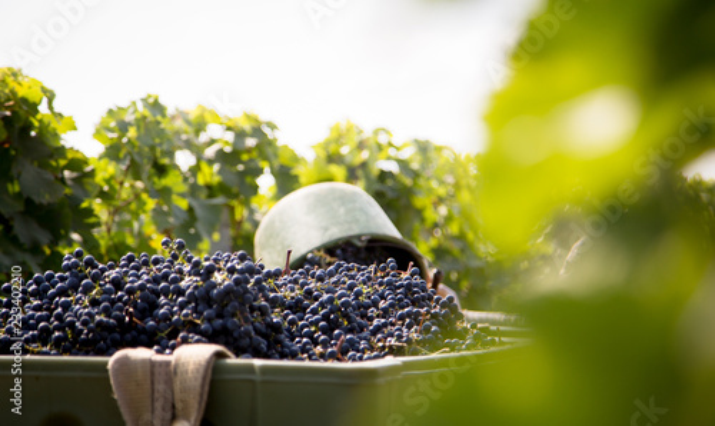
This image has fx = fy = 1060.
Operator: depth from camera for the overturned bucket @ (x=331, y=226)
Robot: The overturned bucket @ (x=331, y=226) appears at a camera distance of 187.8 cm.
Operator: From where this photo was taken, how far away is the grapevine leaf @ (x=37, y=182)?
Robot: In this image, the depth of the grapevine leaf @ (x=37, y=182) is roughly 209.5 cm.
